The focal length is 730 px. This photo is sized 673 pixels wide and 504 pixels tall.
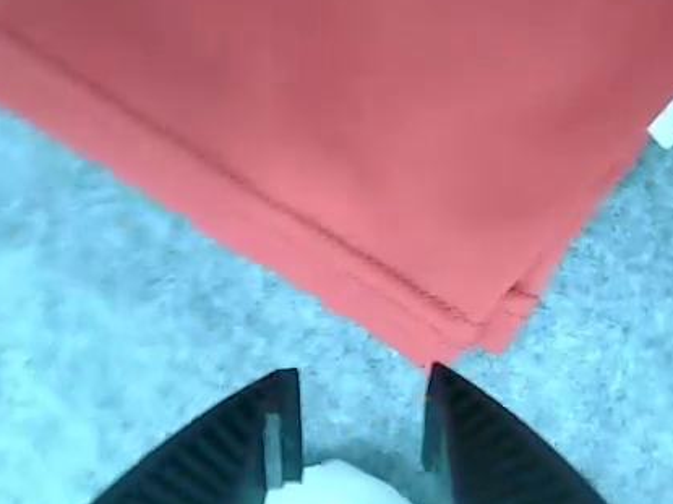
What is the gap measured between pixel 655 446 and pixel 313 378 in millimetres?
100

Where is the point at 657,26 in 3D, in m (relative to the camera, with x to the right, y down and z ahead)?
(0.073, -0.051, 0.166)

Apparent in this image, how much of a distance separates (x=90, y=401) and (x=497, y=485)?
0.471 ft

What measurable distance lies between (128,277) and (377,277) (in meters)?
0.07

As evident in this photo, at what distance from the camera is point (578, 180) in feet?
0.59

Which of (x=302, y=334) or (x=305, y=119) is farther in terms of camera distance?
(x=302, y=334)

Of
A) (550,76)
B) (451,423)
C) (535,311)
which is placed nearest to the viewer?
(451,423)

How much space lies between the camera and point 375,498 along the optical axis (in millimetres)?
207

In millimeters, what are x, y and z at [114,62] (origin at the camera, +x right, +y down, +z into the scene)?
(-52, -44, 173)

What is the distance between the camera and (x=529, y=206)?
0.601 ft

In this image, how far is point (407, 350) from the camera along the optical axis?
19.9 centimetres

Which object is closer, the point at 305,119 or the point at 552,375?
the point at 305,119

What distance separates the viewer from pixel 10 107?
7.01 inches

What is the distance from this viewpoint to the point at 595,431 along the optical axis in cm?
20.6

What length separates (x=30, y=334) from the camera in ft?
0.66

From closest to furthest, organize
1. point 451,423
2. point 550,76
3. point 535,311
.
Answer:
point 451,423 → point 550,76 → point 535,311

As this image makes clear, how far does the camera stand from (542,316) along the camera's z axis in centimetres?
19.4

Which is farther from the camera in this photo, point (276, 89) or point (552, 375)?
point (552, 375)

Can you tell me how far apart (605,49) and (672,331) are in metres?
0.08

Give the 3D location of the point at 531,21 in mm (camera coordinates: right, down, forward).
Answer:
(44, -52, 167)

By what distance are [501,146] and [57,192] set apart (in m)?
0.11

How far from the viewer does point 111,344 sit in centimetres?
20.0

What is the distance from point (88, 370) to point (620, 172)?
150 millimetres
